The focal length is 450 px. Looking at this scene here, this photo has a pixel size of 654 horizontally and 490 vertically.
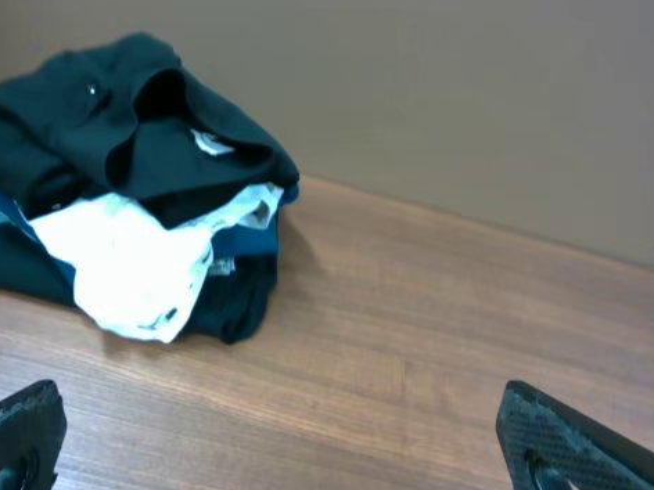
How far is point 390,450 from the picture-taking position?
351 millimetres

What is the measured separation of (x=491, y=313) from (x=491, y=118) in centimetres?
23.7

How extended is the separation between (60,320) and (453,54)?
1.611 ft

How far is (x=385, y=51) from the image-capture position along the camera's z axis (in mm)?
530

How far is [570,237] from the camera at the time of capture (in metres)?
0.661

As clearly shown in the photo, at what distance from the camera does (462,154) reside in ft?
1.969

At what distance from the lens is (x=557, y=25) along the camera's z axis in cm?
49.7

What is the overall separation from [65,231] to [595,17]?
552 millimetres

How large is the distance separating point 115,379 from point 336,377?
0.589 feet

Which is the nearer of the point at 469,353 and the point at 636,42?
the point at 469,353

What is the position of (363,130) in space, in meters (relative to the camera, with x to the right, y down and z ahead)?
(0.046, -0.149, 0.594)

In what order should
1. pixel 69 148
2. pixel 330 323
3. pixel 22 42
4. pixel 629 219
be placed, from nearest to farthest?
1. pixel 69 148
2. pixel 330 323
3. pixel 22 42
4. pixel 629 219

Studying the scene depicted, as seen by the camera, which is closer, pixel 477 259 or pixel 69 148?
pixel 69 148

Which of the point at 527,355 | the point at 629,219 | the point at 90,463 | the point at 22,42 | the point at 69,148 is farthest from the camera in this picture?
the point at 629,219

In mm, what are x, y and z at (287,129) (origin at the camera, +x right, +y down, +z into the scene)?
(-54, -156, 604)

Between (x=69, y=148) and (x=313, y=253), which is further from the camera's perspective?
(x=313, y=253)

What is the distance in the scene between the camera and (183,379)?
347mm

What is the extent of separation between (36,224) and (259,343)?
0.206 metres

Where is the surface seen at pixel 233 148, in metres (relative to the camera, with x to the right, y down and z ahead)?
(-0.076, -0.078, 0.359)

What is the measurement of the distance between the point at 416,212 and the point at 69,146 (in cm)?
44.9

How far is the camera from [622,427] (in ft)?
1.425

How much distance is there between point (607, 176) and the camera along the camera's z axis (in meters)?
0.599

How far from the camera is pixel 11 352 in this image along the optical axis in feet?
1.060
